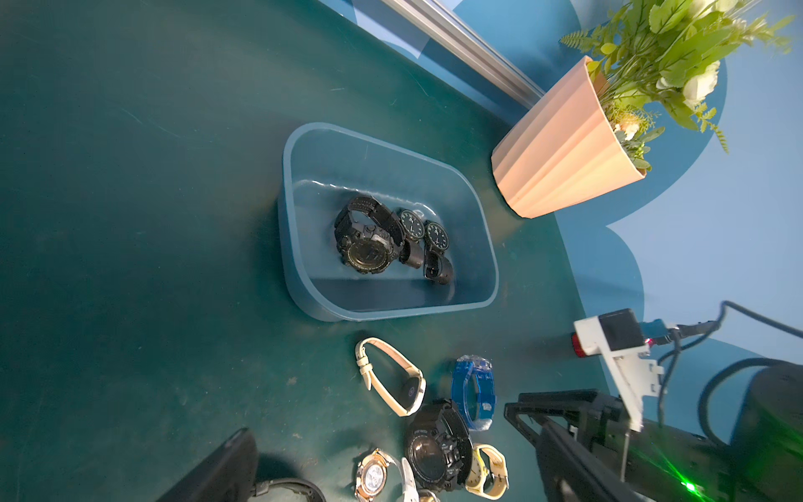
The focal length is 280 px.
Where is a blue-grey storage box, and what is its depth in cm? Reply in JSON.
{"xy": [338, 164], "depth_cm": 28.2}
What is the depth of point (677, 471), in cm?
20.7
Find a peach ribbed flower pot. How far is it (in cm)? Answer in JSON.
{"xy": [558, 159], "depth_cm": 43.5}
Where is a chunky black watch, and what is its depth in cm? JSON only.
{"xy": [439, 448], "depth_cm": 24.3}
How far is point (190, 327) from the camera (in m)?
0.198
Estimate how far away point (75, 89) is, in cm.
19.7
